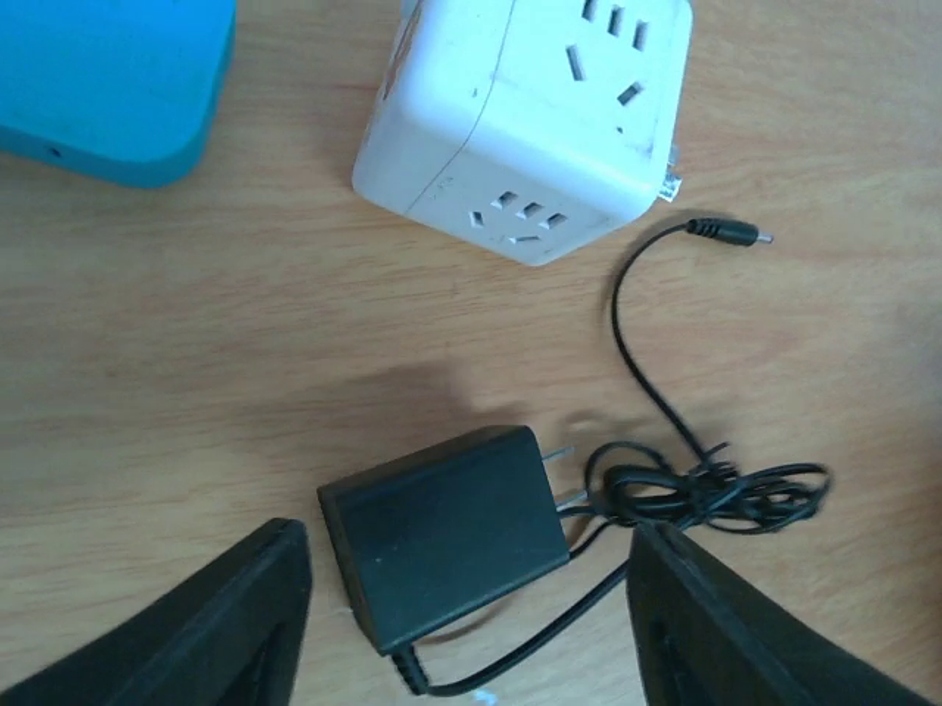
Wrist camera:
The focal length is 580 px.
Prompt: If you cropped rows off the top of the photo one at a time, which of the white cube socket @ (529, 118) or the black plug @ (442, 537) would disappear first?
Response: the white cube socket

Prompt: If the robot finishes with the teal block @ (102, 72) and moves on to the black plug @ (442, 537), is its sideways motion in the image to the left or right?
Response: right

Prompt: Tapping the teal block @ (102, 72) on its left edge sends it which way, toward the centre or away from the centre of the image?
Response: toward the centre

